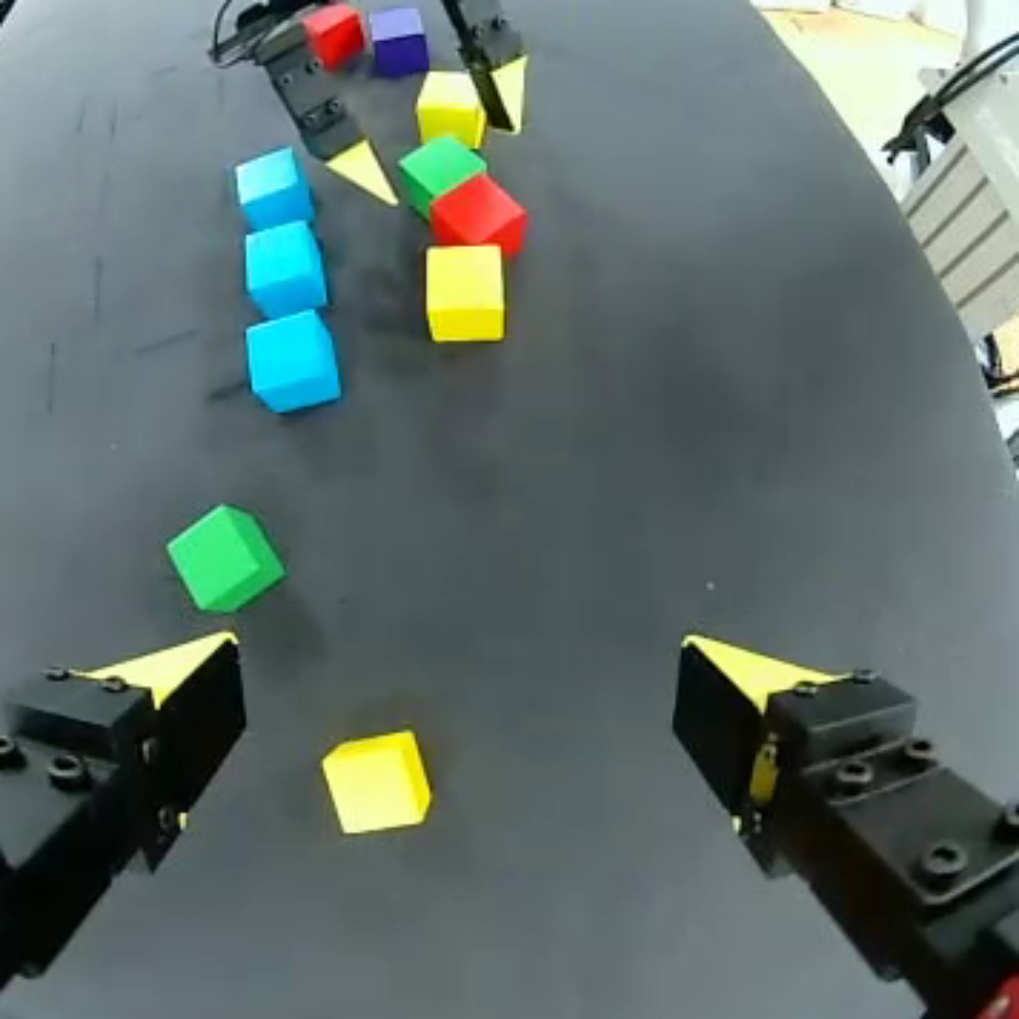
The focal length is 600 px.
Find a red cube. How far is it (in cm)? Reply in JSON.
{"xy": [476, 213], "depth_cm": 24.7}
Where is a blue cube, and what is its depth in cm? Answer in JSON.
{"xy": [293, 362], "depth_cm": 23.3}
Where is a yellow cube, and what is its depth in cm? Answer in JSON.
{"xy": [376, 771], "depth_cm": 18.5}
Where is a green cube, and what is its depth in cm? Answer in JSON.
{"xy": [221, 556], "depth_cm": 21.1}
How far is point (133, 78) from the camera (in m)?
0.347
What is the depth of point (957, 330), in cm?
24.7
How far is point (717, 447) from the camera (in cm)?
24.0
